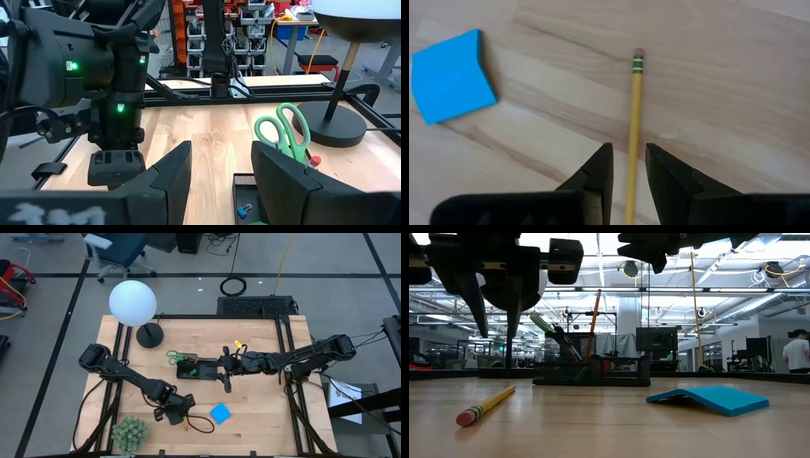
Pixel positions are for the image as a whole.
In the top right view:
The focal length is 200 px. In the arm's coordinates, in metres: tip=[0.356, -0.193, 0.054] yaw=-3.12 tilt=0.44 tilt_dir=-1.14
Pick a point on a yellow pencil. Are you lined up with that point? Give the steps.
Yellow pencil: at (635, 107)
Where the gripper would land: (636, 142)
Error right in the image ~ 0.001 m
Error up in the image ~ 0.027 m
Image right, in the arm's axes = (cos(yaw), sin(yaw)) = (cos(-3.12), sin(-3.12)) = (-1.000, -0.022)
Image up, in the arm's axes = (-sin(yaw), cos(yaw)) = (0.022, -1.000)
Move = error right * image right + error up * image up = 0.001 * (-1.000, -0.022) + 0.027 * (0.022, -1.000) = (0.000, -0.027) m
Target = tip + move = (0.356, -0.193) + (0.000, -0.027) = (0.356, -0.220) m
Length of the move = sqrt(0.000**2 + (-0.027)**2) = 0.027 m
Lined up (within 0.02 m)? 0.027 >= 0.02, so no
